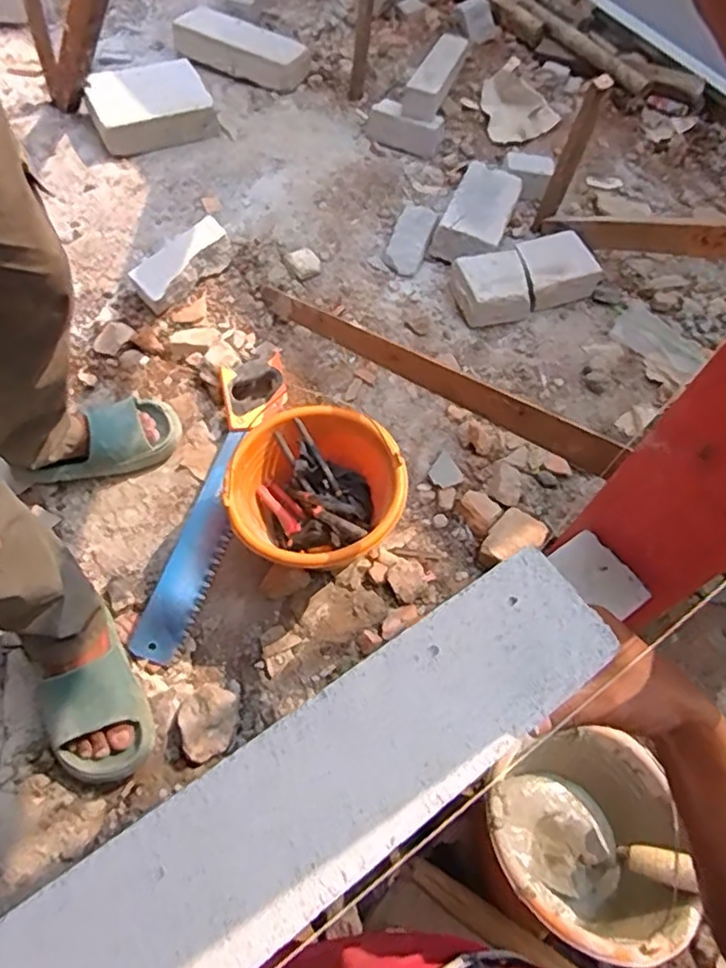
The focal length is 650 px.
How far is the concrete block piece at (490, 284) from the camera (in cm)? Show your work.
Opposite edges: (452, 294), (527, 282)
True size: about 15.3 cm
Size in pixels = sqrt((527 - 452)^2 + (294 - 282)^2) = 76 px
Distance = focal length * true size / size in pixels = 650 * 15.3 / 76 = 130.9 cm
